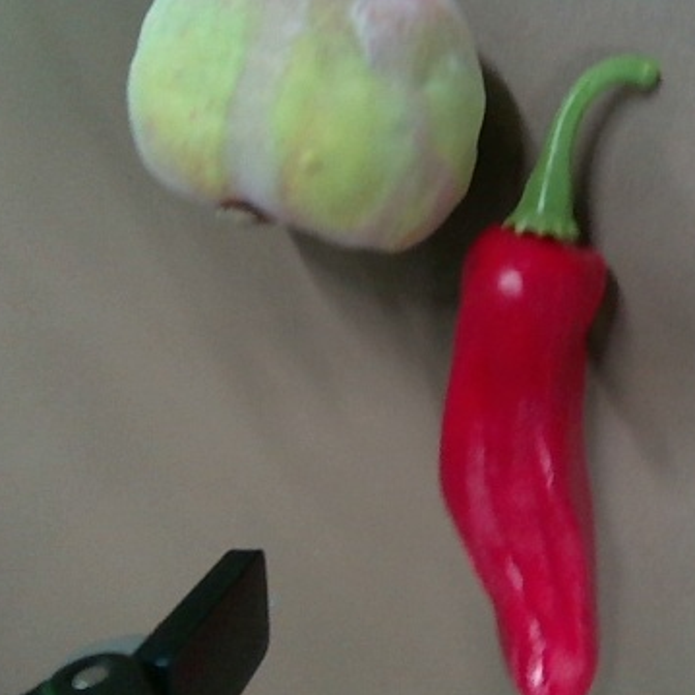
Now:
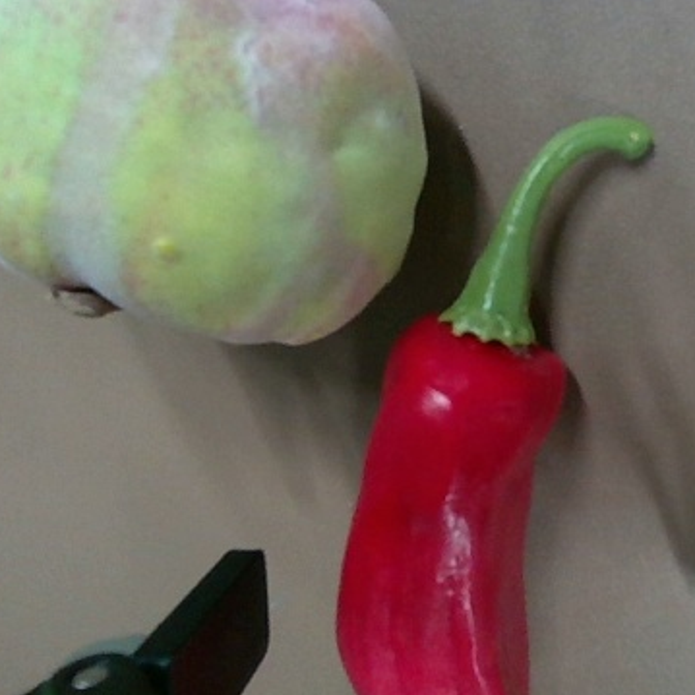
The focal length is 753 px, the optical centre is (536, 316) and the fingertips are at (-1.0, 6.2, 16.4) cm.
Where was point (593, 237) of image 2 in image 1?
[619, 155]
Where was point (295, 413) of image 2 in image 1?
[381, 332]
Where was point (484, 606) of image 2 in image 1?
[556, 451]
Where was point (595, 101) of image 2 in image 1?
[612, 46]
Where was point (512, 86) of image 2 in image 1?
[544, 43]
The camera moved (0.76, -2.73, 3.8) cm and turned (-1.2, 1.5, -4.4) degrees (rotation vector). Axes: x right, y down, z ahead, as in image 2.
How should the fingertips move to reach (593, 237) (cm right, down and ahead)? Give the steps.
In image 1: (619, 155)
Lens distortion: small
Without the rotation = (619, 155) rotated by (1.2, -1.5, 4.4) degrees = (612, 145)
Disparity in y = 145 - 237 = -92 px
Pixels from centre = 145 - 316 = -171 px
Depth = (focal length * move down - pixels from centre * move ahead) / disparity = (753 * (-2.73) - (-171) * 3.8) / (-92) = (-2055.69 - (-649.8)) / (-92) = -1405.89 / (-92) = 15.3 cm
Right of the camera = (x - centre x) * depth / focal length = (593 - 536) * 15.3 / 753 = 1.2 cm
Down from the camera = (y - centre y) * depth / focal length = (237 - 316) * 15.3 / 753 = -1.6 cm
Offset = (right, down, depth) - fingertips = (1.2, -1.6, 15.3) - (-1.0, 6.2, 16.4) = (2.2, -7.8, -1.1) cm
Between the fingers? no
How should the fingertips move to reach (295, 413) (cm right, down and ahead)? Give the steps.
In image 1: (381, 332)
Lens distortion: small
Without the rotation = (381, 332) rotated by (1.2, -1.5, 4.4) degrees = (360, 304)
Disparity in y = 304 - 413 = -109 px
Pixels from centre = 304 - 316 = -12 px
Depth = (focal length * move down - pixels from centre * move ahead) / disparity = (753 * (-2.73) - (-12) * 3.8) / (-109) = (-2055.69 - (-45.6)) / (-109) = -2010.09 / (-109) = 18.4 cm
Right of the camera = (x - centre x) * depth / focal length = (295 - 536) * 18.4 / 753 = -5.9 cm
Down from the camera = (y - centre y) * depth / focal length = (413 - 316) * 18.4 / 753 = 2.4 cm
Offset = (right, down, depth) - fingertips = (-5.9, 2.4, 18.4) - (-1.0, 6.2, 16.4) = (-4.9, -3.8, 2.0) cm
Between the fingers? no
